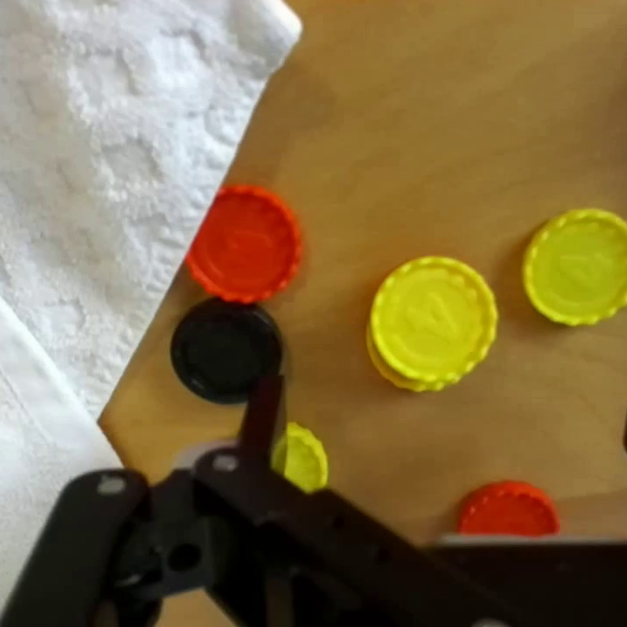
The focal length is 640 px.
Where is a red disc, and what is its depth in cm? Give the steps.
Position in the image: (246, 251)
Edges: (223, 299), (274, 196)
Size in the image = √((274 - 223)² + (299 - 196)²) = 115 px
Actual size ≈ 3.1 cm
Depth = focal length · actual size / size in the image = 640 · 3.1 / 115 = 17.3 cm
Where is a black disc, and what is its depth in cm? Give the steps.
Position in the image: (226, 345)
Edges: (185, 384), (266, 313)
Size in the image = √((266 - 185)² + (384 - 313)²) = 108 px
Actual size ≈ 3.2 cm
Depth = focal length · actual size / size in the image = 640 · 3.2 / 108 = 19.0 cm
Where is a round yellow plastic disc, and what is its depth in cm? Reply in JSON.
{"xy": [300, 460], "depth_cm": 19.4}
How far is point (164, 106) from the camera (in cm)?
14.0
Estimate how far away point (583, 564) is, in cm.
9.1
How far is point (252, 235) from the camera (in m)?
0.169
